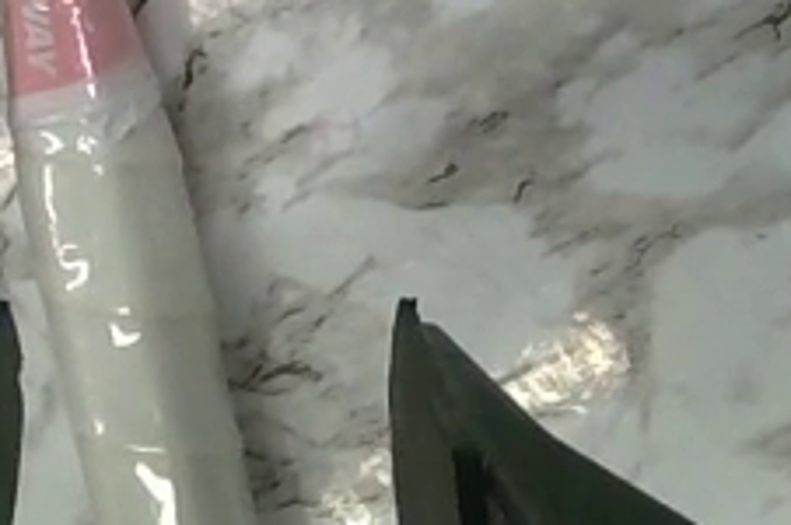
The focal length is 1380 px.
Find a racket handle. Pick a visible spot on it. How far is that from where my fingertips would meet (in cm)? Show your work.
Where the fingertips would meet: pixel (201, 357), depth ≈ 14.9 cm
Racket handle: pixel (145, 519), depth ≈ 21.8 cm
Ahead = object depth - fingertip depth = 21.8 - 14.9 = 6.9 cm
Right of the fingertips ≈ -1.2 cm
Down from the fingertips ≈ 3.5 cm
Distance = √(ahead² + right² + down²) = √(6.9² + (-1.2)² + 3.5²) = 7.8 cm
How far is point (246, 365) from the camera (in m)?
0.230
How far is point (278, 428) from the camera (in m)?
0.231
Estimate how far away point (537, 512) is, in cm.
9.3
